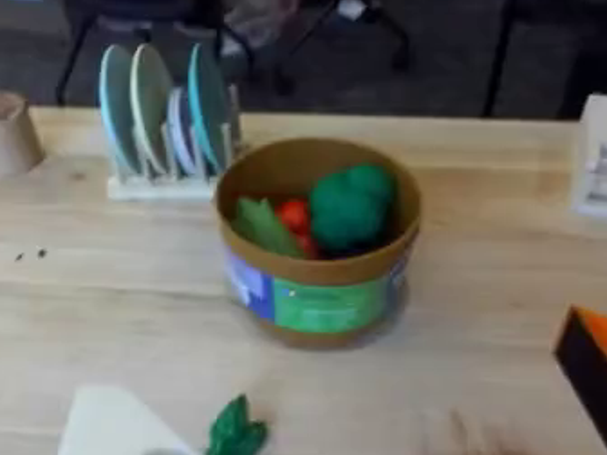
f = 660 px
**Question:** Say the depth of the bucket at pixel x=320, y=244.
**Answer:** About 46.2 cm.

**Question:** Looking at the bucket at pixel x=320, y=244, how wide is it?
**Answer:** About 11.9 cm.

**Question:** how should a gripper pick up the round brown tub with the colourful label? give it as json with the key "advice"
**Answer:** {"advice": "pinch the rim on one side, lift slowly and keep it level so nothing inside tips out"}

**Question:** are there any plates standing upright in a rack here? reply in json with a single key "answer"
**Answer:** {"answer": "yes"}

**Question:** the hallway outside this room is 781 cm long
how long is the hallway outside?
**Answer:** the hallway outside is 781 cm long.

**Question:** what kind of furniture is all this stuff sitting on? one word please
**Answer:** table

